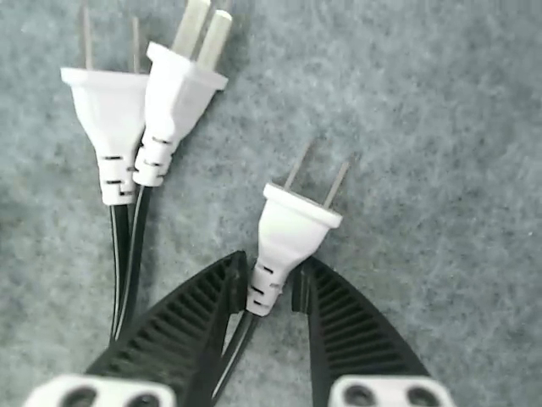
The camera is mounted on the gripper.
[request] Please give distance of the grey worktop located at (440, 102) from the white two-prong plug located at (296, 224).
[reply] 6.2 centimeters
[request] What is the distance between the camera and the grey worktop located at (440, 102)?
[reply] 12.5 centimeters
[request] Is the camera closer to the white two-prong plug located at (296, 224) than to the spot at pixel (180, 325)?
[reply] no
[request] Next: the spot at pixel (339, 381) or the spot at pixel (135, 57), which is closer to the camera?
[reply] the spot at pixel (339, 381)
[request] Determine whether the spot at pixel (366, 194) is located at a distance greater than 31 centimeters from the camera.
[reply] no
